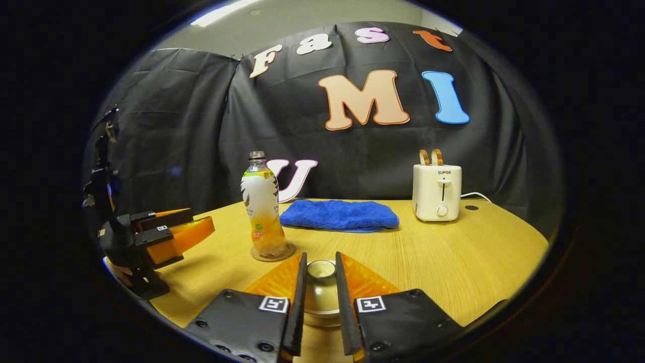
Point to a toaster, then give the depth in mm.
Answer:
(436,192), 341 mm

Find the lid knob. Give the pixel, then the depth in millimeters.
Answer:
(321, 269), 126 millimeters

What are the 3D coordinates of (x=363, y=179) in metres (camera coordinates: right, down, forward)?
(0.181, -0.030, 0.722)

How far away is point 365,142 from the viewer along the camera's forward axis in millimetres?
681

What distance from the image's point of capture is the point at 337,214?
0.442m

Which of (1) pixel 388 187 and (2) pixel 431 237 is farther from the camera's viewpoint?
(1) pixel 388 187

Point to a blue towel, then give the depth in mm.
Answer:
[338,215], 436 mm

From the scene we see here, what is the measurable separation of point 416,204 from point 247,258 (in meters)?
0.461

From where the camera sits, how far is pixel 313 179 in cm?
81.9

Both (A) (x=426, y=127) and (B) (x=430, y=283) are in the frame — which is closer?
(B) (x=430, y=283)

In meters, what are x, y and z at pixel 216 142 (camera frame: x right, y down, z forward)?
(-0.762, -0.345, 0.939)

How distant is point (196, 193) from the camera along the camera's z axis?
31.50 inches

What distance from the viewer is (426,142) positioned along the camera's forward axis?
55.8cm

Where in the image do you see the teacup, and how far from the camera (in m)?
(321,295), 0.102 m

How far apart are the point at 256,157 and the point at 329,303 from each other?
0.252 meters

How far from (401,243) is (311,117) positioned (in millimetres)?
732

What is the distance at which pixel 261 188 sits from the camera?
24.6 cm

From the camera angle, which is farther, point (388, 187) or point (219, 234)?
point (388, 187)

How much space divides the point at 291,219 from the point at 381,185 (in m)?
0.438

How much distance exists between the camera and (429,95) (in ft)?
1.628

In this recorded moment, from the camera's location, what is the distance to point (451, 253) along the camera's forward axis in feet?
0.675
